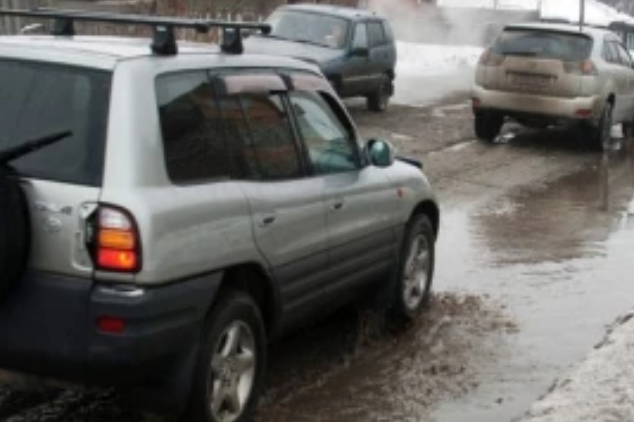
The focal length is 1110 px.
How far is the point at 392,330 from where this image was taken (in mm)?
6836

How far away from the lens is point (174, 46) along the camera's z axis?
187 inches

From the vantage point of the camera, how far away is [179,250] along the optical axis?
4262mm

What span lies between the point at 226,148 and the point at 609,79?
1242 centimetres

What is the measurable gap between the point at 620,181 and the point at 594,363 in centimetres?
798

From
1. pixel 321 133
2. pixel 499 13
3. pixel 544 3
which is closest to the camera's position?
pixel 321 133

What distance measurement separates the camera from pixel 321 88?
20.0 feet

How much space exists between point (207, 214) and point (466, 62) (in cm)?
3406

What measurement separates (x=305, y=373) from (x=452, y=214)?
17.3 ft

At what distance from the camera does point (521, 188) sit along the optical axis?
12.8 meters

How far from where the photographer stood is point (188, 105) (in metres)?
4.70

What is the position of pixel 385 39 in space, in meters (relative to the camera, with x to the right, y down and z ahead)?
(1.27, -3.17, 20.73)

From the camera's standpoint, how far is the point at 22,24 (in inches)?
1013

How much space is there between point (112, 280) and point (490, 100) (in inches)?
499

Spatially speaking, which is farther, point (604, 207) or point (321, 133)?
point (604, 207)

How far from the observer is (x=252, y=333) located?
4852 millimetres

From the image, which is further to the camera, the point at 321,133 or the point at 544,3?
the point at 544,3

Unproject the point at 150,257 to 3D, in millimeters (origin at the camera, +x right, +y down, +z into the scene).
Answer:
(-614, 172, 4113)

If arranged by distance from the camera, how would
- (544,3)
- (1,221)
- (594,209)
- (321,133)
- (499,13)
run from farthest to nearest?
(544,3) → (499,13) → (594,209) → (321,133) → (1,221)

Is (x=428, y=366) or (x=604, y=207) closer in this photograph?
(x=428, y=366)

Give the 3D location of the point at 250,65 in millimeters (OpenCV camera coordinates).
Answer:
(-315, -690, 5317)

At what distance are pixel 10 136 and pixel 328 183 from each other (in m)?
1.83

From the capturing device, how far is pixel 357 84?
19413 millimetres
